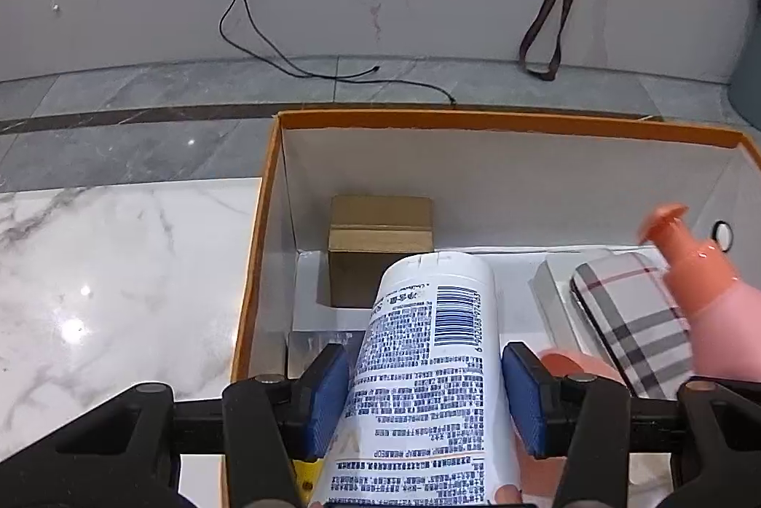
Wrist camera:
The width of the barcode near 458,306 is 0.012 metres.
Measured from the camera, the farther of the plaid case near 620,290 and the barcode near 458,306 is the plaid case.
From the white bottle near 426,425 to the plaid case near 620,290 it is 0.201 metres.
